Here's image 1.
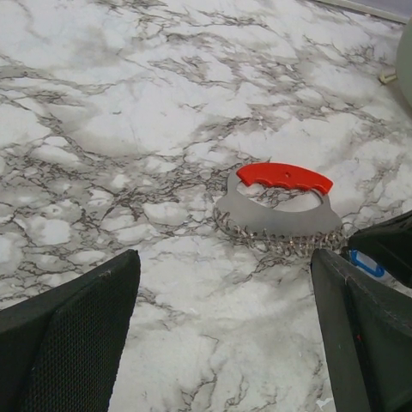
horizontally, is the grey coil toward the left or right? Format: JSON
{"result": "right"}
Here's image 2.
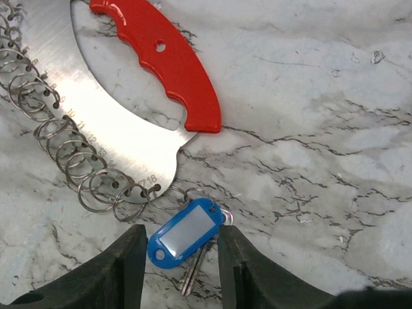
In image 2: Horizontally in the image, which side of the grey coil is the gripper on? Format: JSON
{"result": "right"}
